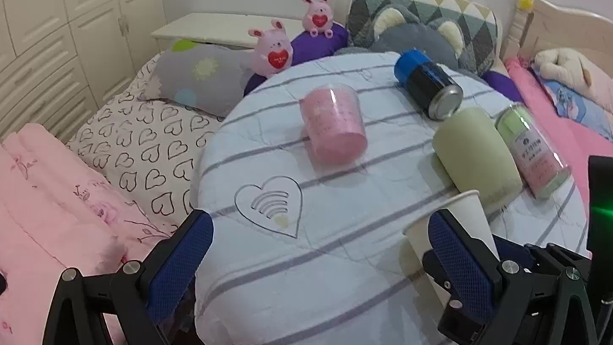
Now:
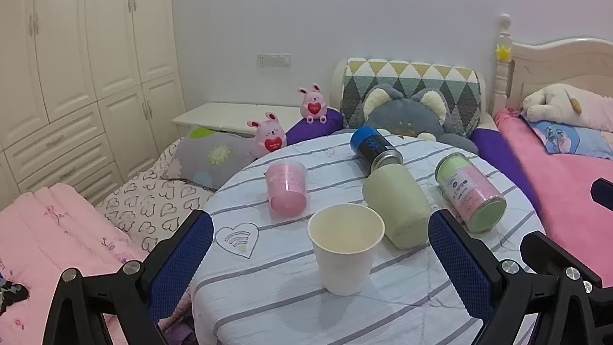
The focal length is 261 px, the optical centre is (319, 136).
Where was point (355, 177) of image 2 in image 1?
[407, 112]
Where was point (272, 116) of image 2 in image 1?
[279, 25]
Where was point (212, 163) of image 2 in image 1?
[198, 79]
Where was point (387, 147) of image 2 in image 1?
[449, 80]
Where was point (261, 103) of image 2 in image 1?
[252, 13]
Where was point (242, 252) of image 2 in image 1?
[284, 228]
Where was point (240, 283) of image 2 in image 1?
[292, 281]
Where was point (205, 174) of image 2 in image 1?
[189, 92]
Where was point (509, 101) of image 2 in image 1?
[521, 50]
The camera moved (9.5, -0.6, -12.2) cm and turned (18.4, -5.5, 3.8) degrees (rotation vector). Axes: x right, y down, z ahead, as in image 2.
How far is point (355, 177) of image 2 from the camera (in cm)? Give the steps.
Same point in image 1: (407, 112)
Lens distortion: small
Corrected for the turn = (407, 112) rotated by (-18.4, 5.5, -3.8) degrees = (439, 191)
Disparity in x = 439 - 355 = 84 px
Pixels from centre = 439 - 319 = 120 px
Depth = (focal length * move right - pixels from centre * move ahead) / disparity = (261 * 9.5 - 120 * (-12.2)) / 84 = (2479.5 - (-1464)) / 84 = 3943.5 / 84 = 46.9 cm
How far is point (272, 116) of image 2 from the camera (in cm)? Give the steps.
Same point in image 1: (279, 25)
Lens distortion: too large to triangulate
Depth ≈ 80.5 cm
